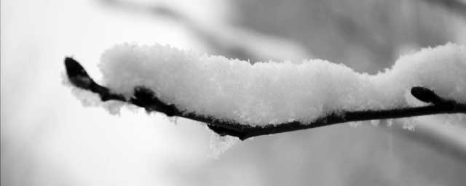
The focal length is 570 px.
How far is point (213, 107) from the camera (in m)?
0.14
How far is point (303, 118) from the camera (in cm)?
15.0
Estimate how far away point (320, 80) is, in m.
0.17
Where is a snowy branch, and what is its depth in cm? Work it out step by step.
Location: (257, 130)
Edges: (70, 81), (464, 112)
Apparent span = sqrt((464 - 70)**2 + (112 - 81)**2) = 395 px
Real span ~ 10.0 cm
Distance = focal length * real span / apparent span = 570 * 10.0 / 395 = 14.4 cm
